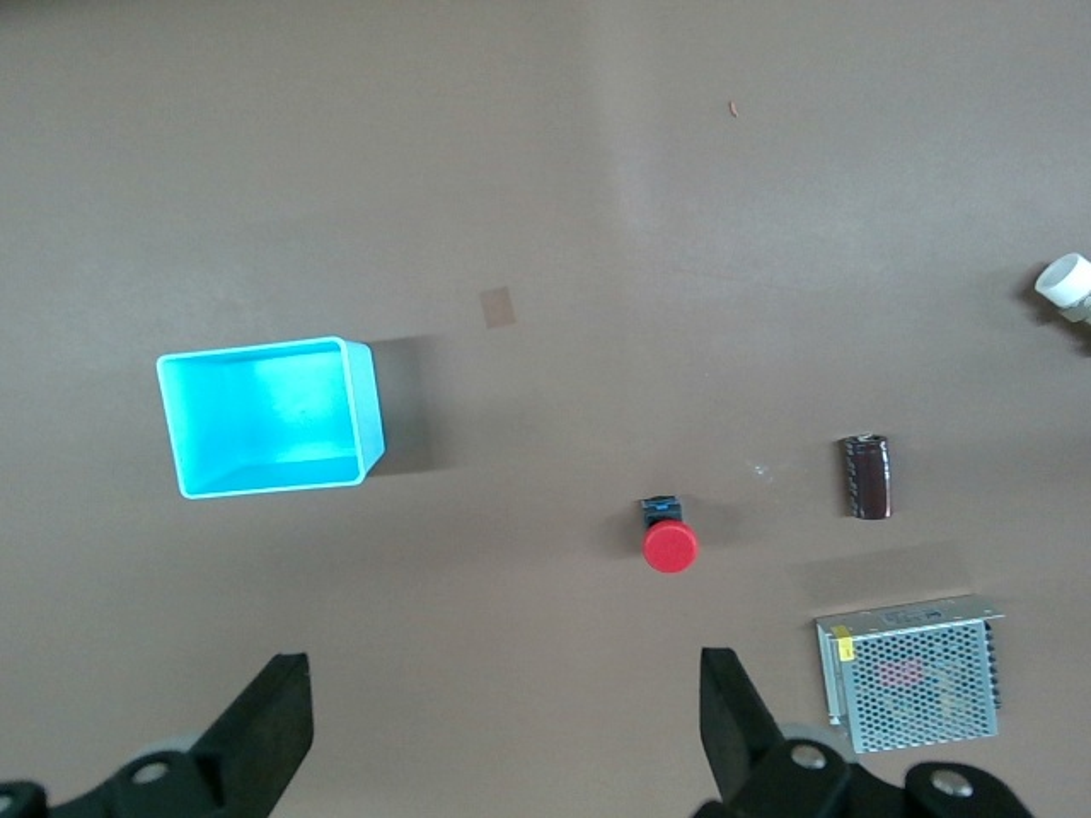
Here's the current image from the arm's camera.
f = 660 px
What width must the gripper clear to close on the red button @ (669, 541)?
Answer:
4 cm, roughly.
